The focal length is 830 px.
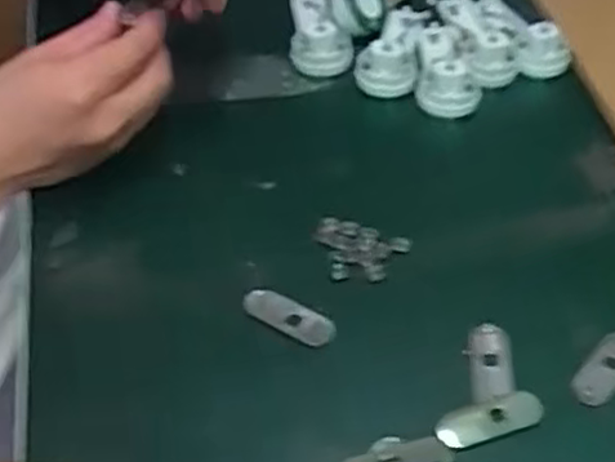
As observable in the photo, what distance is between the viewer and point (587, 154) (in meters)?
0.520

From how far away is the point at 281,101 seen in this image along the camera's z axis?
58.8 centimetres

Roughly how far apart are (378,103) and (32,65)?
22.1cm

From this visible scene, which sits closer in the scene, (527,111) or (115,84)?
(115,84)

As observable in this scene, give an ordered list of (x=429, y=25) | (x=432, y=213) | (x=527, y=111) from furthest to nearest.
(x=429, y=25)
(x=527, y=111)
(x=432, y=213)

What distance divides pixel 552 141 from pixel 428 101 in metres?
0.087

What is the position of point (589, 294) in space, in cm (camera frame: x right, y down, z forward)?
(15.0, 3.4, 42.8)

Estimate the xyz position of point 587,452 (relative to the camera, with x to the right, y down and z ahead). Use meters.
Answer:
(0.128, 0.102, 0.367)

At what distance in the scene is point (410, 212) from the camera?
1.677 ft

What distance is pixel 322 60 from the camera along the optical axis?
1.968 ft

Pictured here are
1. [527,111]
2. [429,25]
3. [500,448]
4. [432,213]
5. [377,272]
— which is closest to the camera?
[500,448]

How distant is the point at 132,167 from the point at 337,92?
5.80 inches

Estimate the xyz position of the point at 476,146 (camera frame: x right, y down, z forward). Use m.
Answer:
(0.112, -0.056, 0.540)

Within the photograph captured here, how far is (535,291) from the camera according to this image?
0.435 meters

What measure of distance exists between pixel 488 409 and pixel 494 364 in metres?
0.028

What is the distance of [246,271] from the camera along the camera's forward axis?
1.489 feet

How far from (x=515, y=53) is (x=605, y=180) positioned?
12.6 centimetres

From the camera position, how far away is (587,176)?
504mm

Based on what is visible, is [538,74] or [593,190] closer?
[593,190]

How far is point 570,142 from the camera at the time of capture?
536mm

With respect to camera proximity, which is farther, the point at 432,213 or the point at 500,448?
the point at 432,213

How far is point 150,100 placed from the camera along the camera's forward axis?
490 millimetres

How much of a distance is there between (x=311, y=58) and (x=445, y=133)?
0.385 feet
